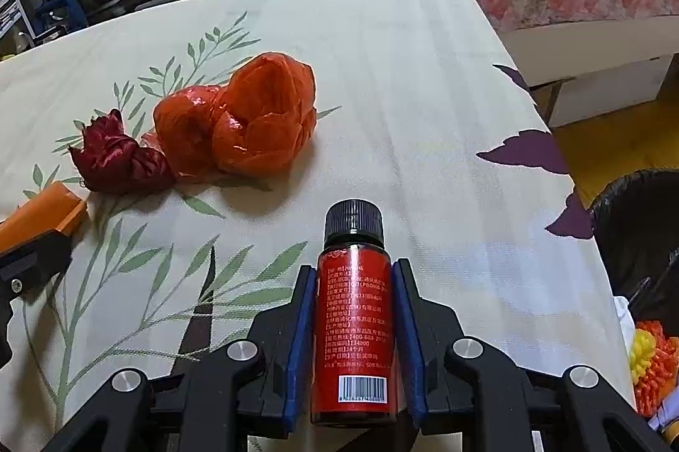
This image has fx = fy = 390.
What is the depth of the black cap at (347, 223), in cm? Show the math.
Physical size ≈ 1.8 cm
Opposite edges: (326, 223), (381, 223)
Size in the image = 381 - 326 = 55 px
Distance from the camera = focal length * physical size / size in the image = 390 * 1.8 / 55 = 12.8 cm
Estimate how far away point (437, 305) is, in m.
0.093
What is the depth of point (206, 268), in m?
0.134
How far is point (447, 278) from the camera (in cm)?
13.0
